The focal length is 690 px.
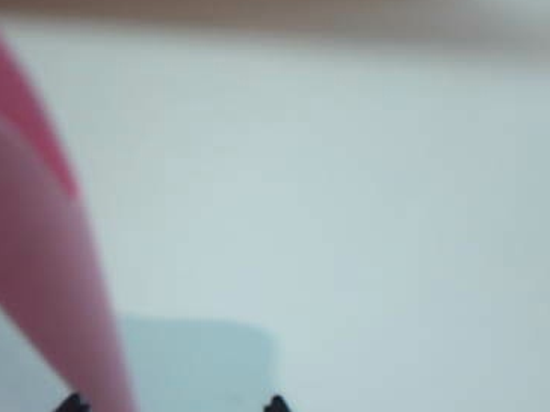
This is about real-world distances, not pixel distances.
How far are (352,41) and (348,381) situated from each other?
0.792ft

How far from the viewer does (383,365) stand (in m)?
0.287

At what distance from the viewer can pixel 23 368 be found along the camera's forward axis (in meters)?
0.305

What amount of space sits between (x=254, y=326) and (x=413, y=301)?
7.0 cm

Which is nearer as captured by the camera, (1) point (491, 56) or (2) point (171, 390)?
(2) point (171, 390)

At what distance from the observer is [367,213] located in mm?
345

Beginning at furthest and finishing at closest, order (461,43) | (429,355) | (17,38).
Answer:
(17,38)
(461,43)
(429,355)

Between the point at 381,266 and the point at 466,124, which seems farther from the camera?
the point at 466,124

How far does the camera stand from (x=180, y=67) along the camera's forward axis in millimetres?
450

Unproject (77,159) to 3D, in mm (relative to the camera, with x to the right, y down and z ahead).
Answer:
(-116, -27, 398)

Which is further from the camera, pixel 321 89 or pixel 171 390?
pixel 321 89

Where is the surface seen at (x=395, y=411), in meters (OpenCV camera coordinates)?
(0.046, 0.079, 0.274)

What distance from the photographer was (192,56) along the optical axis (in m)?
0.456

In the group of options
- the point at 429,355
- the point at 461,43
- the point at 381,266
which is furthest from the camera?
the point at 461,43

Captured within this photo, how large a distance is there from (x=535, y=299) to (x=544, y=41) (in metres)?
0.194

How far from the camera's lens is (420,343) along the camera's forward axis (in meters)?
0.293

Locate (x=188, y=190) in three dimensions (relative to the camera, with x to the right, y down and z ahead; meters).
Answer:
(-0.047, -0.008, 0.370)

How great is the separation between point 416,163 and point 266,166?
0.080 metres

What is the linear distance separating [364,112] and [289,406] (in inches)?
7.24

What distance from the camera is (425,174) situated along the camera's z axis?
0.358 meters

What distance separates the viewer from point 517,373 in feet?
0.916

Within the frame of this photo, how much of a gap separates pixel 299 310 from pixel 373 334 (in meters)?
0.034

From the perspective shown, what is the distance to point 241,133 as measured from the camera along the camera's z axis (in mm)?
397
